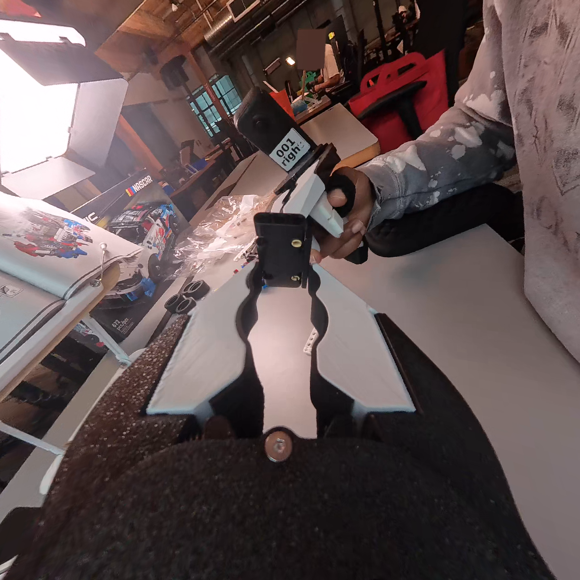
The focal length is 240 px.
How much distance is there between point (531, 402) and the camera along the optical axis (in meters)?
0.170

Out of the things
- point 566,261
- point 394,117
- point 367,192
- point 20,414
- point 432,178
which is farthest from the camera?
point 20,414

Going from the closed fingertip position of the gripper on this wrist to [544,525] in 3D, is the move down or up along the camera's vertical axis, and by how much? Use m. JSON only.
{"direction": "down", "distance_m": 0.143}

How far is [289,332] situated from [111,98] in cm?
61.2

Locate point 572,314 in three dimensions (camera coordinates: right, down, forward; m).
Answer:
(0.205, 0.018, 0.177)

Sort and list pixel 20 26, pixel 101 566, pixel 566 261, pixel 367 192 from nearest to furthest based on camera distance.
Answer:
pixel 101 566
pixel 566 261
pixel 367 192
pixel 20 26

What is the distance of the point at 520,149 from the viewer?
0.727ft

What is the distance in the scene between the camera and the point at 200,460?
0.049 meters

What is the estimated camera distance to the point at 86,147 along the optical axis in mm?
581

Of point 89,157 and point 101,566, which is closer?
point 101,566

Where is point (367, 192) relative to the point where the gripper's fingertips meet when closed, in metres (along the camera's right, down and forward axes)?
(0.088, -0.097, 0.124)

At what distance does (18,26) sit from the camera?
0.350 m

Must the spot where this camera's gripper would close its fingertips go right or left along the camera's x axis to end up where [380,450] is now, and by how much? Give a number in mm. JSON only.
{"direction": "right", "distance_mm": 19}

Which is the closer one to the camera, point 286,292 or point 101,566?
point 101,566

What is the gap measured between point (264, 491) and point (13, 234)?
45.3 centimetres

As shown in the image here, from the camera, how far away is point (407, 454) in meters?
0.051

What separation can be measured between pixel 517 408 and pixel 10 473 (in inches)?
103.14

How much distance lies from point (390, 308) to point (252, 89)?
0.877 feet

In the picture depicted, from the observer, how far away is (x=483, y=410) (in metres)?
0.179

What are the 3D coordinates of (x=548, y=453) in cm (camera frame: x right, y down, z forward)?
(15.9, 10.1, 15.0)

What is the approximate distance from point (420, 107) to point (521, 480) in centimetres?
119.2

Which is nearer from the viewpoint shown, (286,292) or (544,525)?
(544,525)

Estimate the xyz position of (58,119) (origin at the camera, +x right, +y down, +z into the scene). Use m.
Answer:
(-0.486, -0.357, 0.510)

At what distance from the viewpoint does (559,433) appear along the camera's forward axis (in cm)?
15.3

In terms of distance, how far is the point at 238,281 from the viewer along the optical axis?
0.376ft

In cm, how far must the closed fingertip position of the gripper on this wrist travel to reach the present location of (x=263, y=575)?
12.9

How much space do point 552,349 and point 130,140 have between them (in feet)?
15.406
